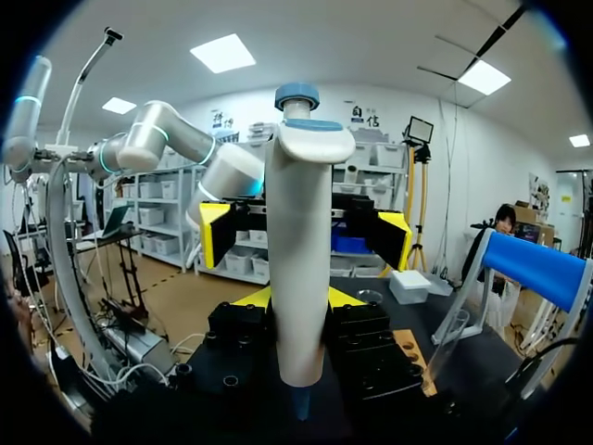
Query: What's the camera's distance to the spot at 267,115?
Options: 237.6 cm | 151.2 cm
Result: 237.6 cm
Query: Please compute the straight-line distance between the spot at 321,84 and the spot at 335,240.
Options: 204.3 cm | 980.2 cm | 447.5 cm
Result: 204.3 cm
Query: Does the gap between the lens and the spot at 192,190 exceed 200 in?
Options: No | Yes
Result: No
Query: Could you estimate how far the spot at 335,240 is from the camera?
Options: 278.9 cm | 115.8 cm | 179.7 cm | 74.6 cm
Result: 179.7 cm
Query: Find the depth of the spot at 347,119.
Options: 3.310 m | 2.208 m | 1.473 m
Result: 2.208 m
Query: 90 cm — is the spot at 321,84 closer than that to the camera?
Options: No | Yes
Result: No
